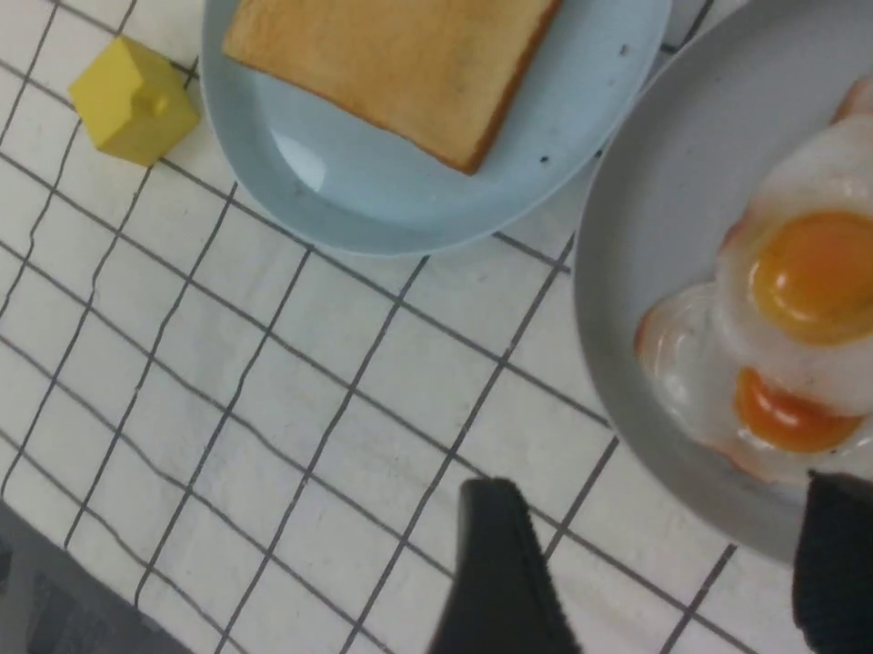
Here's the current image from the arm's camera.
**Question:** Compute the norm of the vector from the yellow cube @ (x=129, y=98) to the grey plate @ (x=744, y=96). Tell me briefly.
**Answer:** Roughly 23.5 centimetres in a straight line.

**Question:** For a two-finger grasp, how wide is the yellow cube? Tell me briefly.
**Answer:** Somewhere near 5.0 centimetres.

**Question:** What's the distance to the grey plate @ (x=744, y=96) from the camera position? Tell me briefly.
**Answer:** Somewhere near 27.3 centimetres.

